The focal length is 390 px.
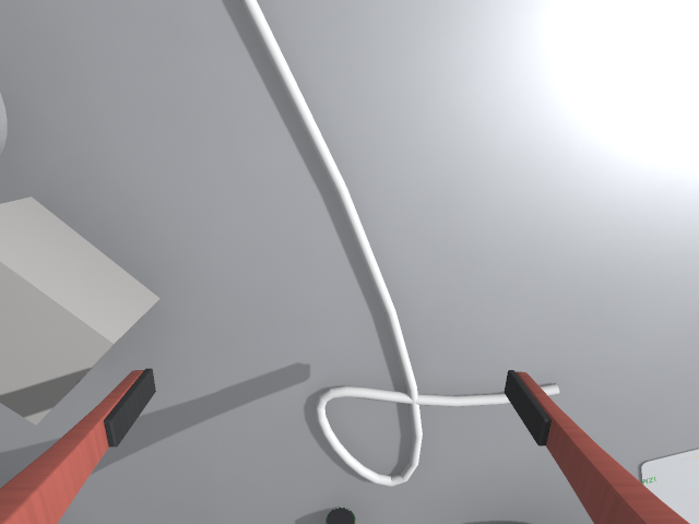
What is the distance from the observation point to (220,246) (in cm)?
14.9

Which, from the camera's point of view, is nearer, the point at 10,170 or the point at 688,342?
the point at 10,170

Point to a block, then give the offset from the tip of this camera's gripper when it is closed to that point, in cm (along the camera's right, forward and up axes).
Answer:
(56, 308), offset (-8.4, 0.2, 2.1)

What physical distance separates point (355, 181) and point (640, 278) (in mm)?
123

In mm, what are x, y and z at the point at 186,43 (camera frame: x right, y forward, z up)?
(-53, 126, 71)

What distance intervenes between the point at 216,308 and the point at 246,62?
91mm

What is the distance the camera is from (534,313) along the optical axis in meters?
0.163

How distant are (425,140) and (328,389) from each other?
0.360 ft

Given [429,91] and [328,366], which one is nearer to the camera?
[429,91]

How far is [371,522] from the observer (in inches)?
7.85

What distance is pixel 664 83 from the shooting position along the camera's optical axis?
0.135 m

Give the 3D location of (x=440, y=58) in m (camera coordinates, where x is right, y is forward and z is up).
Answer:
(0.030, 0.130, 0.068)

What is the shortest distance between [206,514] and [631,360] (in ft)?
0.698

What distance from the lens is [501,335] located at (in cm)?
16.6

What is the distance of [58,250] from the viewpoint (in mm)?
133

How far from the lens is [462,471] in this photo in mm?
190

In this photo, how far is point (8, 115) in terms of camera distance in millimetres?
132

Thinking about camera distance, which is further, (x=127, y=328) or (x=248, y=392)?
(x=248, y=392)
